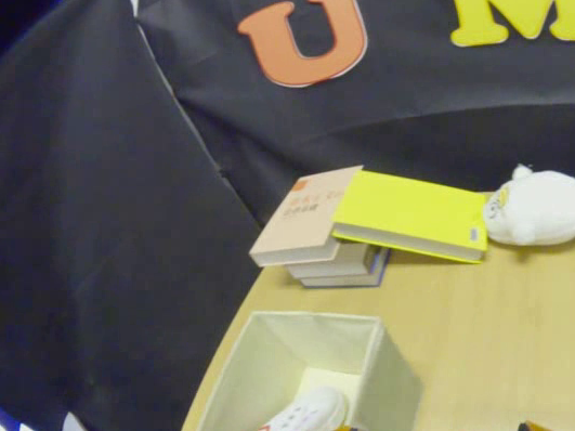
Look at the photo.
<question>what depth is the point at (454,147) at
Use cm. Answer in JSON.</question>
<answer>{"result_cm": 69.4}</answer>
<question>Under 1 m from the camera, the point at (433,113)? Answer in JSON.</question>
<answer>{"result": true}</answer>
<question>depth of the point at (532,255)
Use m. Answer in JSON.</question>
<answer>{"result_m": 0.458}</answer>
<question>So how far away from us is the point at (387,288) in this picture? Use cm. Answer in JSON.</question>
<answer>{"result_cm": 56.2}</answer>
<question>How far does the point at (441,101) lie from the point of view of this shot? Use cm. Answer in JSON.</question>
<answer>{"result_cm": 65.1}</answer>
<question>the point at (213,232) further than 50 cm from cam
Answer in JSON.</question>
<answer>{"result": true}</answer>
